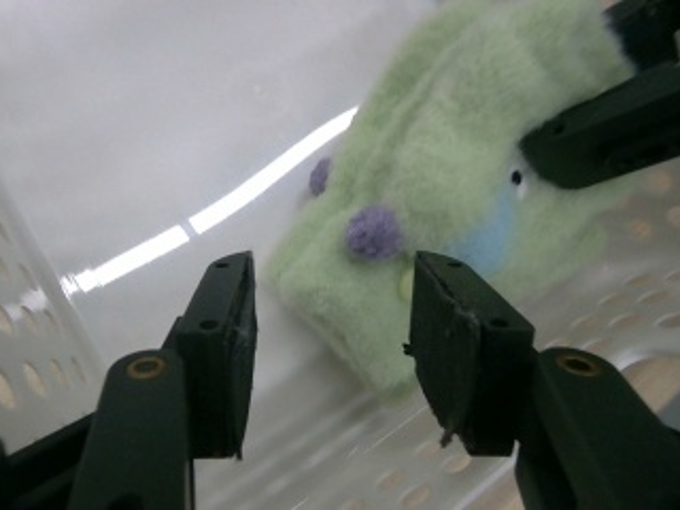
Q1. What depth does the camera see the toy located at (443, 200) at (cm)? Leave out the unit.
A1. 13.2

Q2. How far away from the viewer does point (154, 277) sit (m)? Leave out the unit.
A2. 0.156

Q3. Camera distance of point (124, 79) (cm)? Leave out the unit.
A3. 16.7

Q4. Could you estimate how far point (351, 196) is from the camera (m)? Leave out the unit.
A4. 0.144

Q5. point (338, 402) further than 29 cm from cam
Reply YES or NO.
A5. NO

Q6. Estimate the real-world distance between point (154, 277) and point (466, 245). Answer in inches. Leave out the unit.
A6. 4.1

